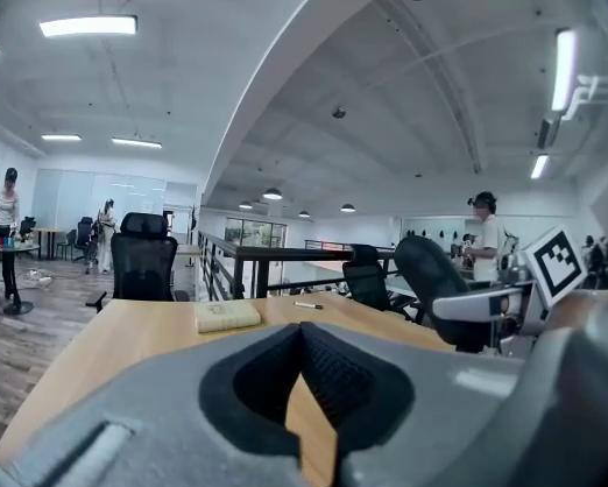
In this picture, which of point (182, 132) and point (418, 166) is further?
point (418, 166)

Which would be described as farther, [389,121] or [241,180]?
[241,180]

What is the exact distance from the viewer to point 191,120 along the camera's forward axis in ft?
9.75

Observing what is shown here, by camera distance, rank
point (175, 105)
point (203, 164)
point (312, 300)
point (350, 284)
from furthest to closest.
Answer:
point (203, 164) > point (175, 105) > point (350, 284) > point (312, 300)

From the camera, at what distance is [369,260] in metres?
1.33

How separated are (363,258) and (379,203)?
5533 millimetres

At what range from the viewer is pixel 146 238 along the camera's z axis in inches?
42.02

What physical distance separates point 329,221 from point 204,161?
16.172 feet

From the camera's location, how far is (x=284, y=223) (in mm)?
7265

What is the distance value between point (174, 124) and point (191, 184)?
177.5 cm

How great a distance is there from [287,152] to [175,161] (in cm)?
327.8

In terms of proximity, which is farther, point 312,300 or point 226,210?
point 226,210

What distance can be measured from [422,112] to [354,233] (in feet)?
15.06

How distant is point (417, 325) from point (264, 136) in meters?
4.64

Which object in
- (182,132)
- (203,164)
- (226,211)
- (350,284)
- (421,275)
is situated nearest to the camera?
(421,275)

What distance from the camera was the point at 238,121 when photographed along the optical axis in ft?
4.63

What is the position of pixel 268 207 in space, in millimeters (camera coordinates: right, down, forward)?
(-1445, -1448, 6951)

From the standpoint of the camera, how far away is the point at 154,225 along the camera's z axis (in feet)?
3.58

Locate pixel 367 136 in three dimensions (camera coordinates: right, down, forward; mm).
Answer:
(1535, -2555, 3687)

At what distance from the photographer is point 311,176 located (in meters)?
6.16

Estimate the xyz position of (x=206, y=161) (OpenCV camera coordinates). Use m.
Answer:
(-2.936, -2.478, 4.583)

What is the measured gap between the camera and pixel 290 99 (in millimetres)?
2678

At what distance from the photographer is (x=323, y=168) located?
18.332ft
